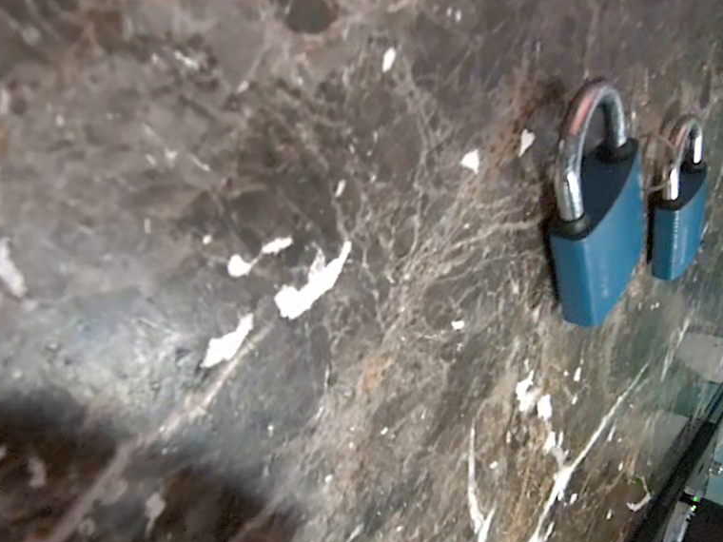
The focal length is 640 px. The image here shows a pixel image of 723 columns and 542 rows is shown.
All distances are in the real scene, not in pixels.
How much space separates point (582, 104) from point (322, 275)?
9.8 centimetres

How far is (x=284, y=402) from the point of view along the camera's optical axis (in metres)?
0.124

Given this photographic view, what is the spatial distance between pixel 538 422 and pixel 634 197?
81mm

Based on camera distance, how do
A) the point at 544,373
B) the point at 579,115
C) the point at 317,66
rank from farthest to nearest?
the point at 544,373, the point at 579,115, the point at 317,66

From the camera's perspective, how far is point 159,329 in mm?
98

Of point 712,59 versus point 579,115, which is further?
point 712,59

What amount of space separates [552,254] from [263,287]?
125mm

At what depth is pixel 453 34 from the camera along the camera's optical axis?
0.143 meters

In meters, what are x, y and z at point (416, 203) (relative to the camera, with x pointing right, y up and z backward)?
(0.012, 0.014, -0.145)

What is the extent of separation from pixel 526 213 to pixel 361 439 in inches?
3.25

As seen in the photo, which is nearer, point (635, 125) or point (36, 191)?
point (36, 191)

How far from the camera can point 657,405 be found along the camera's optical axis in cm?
37.5

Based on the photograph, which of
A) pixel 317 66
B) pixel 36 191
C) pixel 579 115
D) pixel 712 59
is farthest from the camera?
pixel 712 59

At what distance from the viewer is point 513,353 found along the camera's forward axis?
0.204 m

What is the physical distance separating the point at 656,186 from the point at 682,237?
2.4 cm

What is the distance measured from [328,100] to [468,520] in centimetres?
14.3

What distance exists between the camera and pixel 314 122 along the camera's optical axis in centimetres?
11.6

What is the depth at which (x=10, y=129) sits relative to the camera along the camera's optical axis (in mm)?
76

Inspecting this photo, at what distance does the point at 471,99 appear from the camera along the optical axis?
155 millimetres

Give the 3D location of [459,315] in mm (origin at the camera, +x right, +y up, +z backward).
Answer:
(25, -11, -171)

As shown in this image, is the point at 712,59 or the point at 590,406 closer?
the point at 590,406

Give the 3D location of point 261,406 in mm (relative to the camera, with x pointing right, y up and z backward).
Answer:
(-19, -24, -119)

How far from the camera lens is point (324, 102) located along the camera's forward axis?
11.7 centimetres
